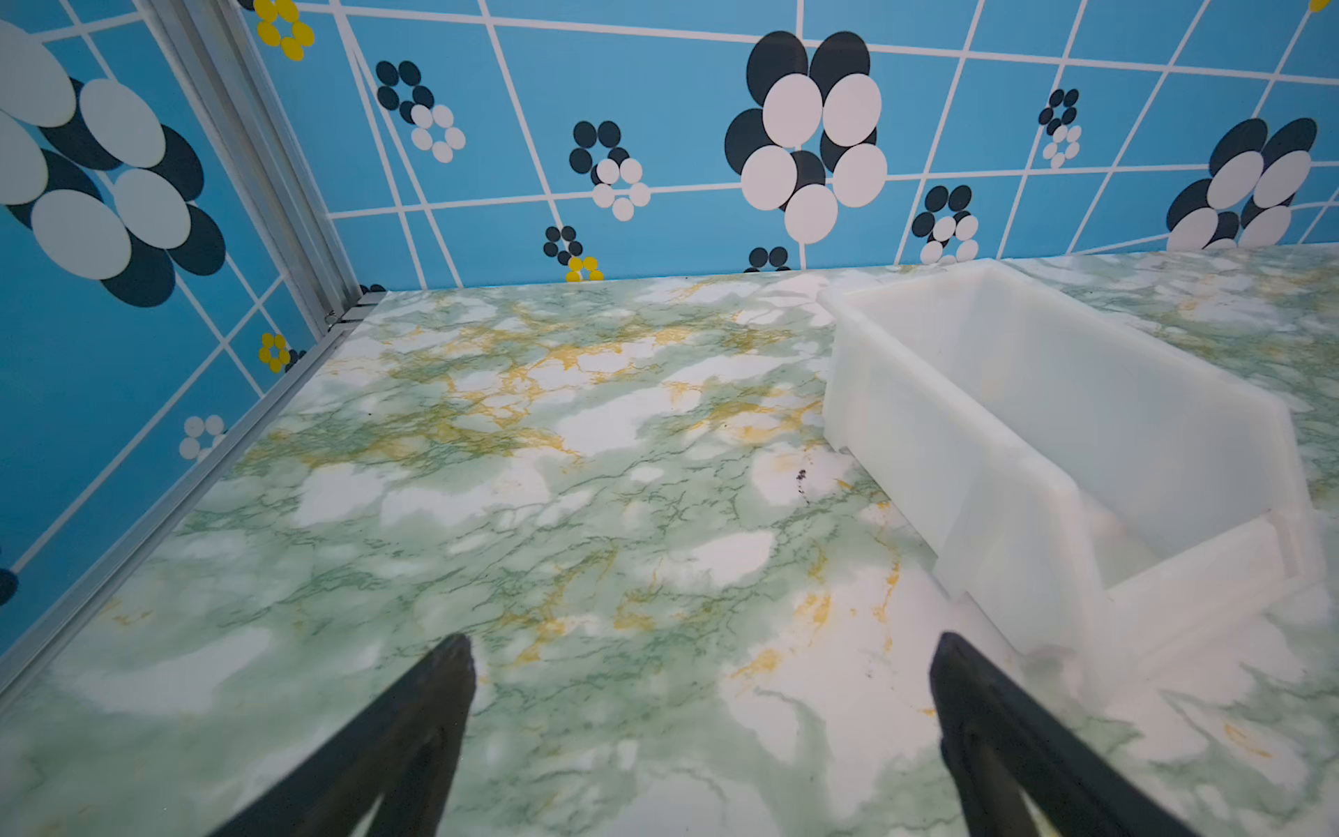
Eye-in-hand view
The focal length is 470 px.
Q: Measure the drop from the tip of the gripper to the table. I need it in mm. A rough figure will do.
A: 97 millimeters
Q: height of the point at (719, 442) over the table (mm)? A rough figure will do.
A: 0 millimeters
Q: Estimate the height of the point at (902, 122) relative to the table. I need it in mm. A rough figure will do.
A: 110 millimeters
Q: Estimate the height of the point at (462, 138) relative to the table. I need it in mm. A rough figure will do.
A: 110 millimeters
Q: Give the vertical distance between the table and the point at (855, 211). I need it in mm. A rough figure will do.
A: 33 millimeters
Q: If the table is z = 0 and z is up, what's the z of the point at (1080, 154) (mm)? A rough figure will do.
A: 78 millimeters
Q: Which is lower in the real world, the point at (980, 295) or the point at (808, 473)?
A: the point at (808, 473)
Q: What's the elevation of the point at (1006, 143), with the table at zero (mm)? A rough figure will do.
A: 90 millimeters
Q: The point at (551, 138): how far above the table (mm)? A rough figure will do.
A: 108 millimeters
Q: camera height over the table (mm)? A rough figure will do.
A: 194 millimeters
